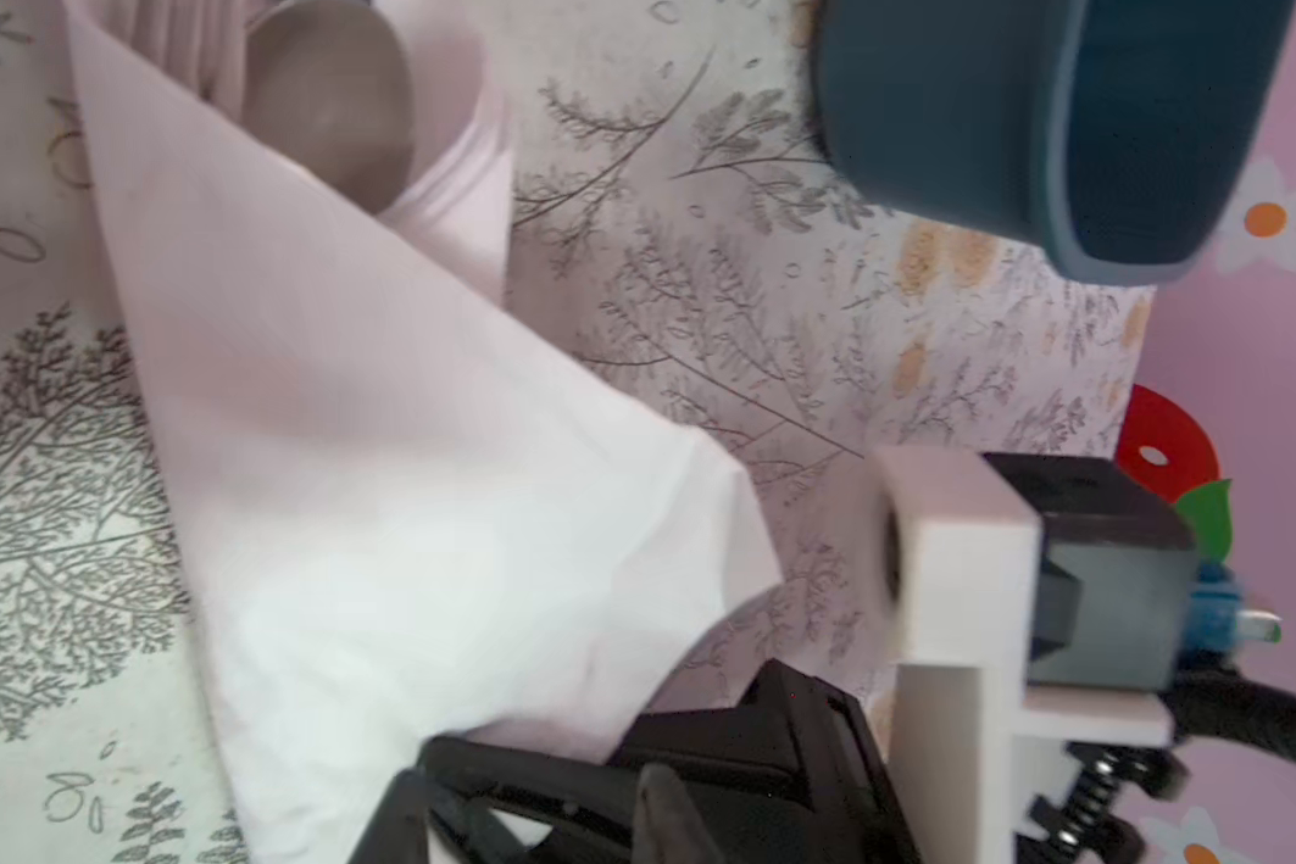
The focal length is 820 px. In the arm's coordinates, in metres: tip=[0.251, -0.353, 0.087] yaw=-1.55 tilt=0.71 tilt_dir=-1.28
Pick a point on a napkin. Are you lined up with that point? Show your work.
Napkin: at (462, 539)
Spot straight below the gripper: (297, 581)
Error right in the picture ≈ 0.025 m
Error up in the picture ≈ 0.004 m
Picture right, in the arm's axes = (cos(yaw), sin(yaw)) = (cos(-1.55), sin(-1.55)) = (0.021, -1.000)
Picture up, in the arm's axes = (-sin(yaw), cos(yaw)) = (1.000, 0.021)
Move = error right × picture right + error up × picture up = 0.025 × (0.021, -1.000) + 0.004 × (1.000, 0.021) = (0.005, -0.025) m
Goal = tip + move = (0.251, -0.353) + (0.005, -0.025) = (0.256, -0.378) m
Length of the move = √(0.005² + (-0.025)²) = 0.025 m
Lined up (within 0.02 m)? 0.025 ≥ 0.02, so no
